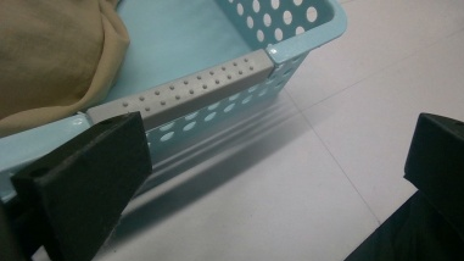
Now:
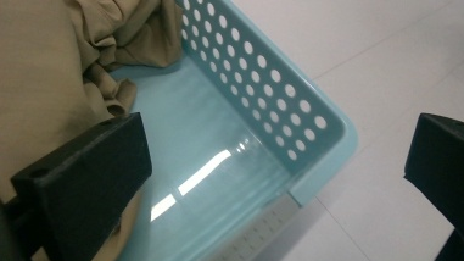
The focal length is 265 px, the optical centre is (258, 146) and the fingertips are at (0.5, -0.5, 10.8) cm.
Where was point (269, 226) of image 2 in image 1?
[238, 69]
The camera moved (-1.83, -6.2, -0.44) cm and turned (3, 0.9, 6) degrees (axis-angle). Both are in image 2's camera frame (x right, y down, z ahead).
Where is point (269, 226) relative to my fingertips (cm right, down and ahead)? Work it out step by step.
Same point in image 1: (238, 69)
Lens distortion: small
With the camera's turn undone = (238, 69) rotated by (-3, -0.9, -6) degrees = (227, 86)
Disparity in y = 86 - 226 = -140 px
Pixels from centre = 86 - 146 = -60 px
Depth = (focal length * move down - pixels from centre * move ahead) / disparity = (265 * (-6.2) - (-60) * (-0.44)) / (-140) = (-1643 - 26.4) / (-140) = -1669.4 / (-140) = 11.9 cm
Right of the camera = (x - centre x) * depth / focal length = (269 - 258) * 11.9 / 265 = 0.5 cm
Down from the camera = (y - centre y) * depth / focal length = (226 - 146) * 11.9 / 265 = 3.6 cm
From the fingertips = (right, down, depth) - fingertips = (0.5, 3.6, 11.9) - (0.5, -0.5, 10.8) = (0.0, 4.1, 1.1) cm
Would the fingertips close on that exact spot? no
